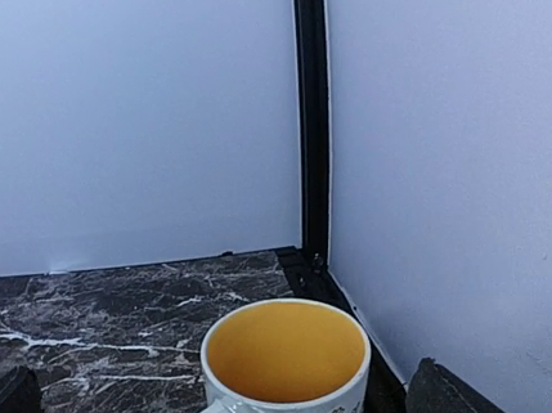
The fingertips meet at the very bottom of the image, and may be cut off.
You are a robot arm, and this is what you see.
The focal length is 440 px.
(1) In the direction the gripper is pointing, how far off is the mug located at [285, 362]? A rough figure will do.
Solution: 120 millimeters
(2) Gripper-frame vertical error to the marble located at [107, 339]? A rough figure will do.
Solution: 236 millimeters down
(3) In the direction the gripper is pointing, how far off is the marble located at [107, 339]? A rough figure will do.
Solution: 234 millimeters
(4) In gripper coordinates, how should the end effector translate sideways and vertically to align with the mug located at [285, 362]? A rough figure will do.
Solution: 36 millimeters right; 130 millimeters down
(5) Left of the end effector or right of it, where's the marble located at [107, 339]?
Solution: left
